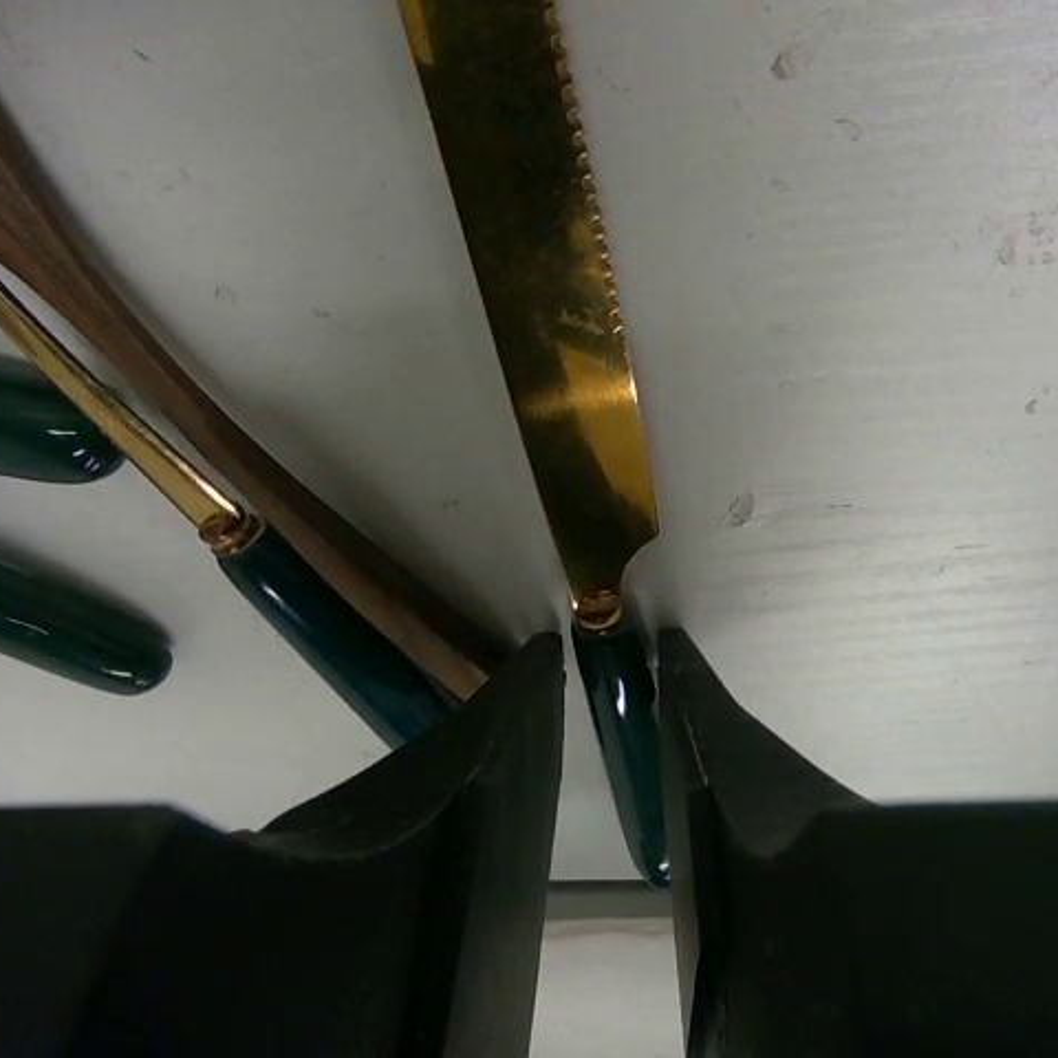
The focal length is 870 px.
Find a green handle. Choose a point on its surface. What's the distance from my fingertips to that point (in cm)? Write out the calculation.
Where the fingertips would meet: at (610, 648), depth ~ 14.9 cm
Green handle: at (42, 622), depth ~ 14.5 cm
Ahead = object depth - fingertip depth = 14.5 - 14.9 = -0.4 cm
Right of the fingertips ~ -9.5 cm
Down from the fingertips ~ -0.4 cm
Distance = sqrt(ahead**2 + right**2 + down**2) = sqrt((-0.4)**2 + (-9.5)**2 + (-0.4)**2) = 9.5 cm
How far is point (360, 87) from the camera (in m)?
0.092
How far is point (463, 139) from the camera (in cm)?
9.3
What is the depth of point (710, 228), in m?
0.100
